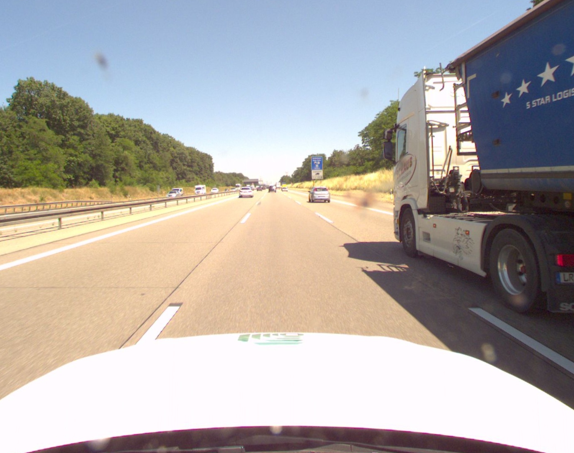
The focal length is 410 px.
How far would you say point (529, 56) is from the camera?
4.44 m

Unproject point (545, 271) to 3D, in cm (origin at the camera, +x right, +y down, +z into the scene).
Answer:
(268, 44, 448)

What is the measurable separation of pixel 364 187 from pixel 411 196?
1825 inches

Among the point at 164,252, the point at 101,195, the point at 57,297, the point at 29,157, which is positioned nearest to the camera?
the point at 57,297

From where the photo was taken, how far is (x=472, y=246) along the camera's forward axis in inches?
236

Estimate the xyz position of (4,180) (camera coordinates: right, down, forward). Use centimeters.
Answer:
(-4520, -727, 6211)

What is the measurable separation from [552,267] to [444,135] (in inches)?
121

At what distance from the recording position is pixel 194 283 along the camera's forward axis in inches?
256

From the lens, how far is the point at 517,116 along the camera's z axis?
473 centimetres

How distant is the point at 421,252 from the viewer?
8004 mm

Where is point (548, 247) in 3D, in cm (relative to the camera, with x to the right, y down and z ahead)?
(274, 20, 448)

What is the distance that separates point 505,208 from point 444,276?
191 centimetres

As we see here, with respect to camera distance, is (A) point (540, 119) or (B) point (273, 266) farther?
(B) point (273, 266)

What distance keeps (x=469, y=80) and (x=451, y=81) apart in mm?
326

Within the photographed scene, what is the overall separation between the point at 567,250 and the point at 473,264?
1.90m

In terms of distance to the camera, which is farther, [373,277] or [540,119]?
[373,277]

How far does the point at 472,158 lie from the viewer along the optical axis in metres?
6.92

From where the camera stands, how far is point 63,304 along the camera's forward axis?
5349 mm

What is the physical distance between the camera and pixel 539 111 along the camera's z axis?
4375 millimetres

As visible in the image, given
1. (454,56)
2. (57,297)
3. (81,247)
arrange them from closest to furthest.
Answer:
(57,297) → (454,56) → (81,247)

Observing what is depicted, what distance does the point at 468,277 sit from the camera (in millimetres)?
6852

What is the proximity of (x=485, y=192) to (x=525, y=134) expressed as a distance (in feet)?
6.81
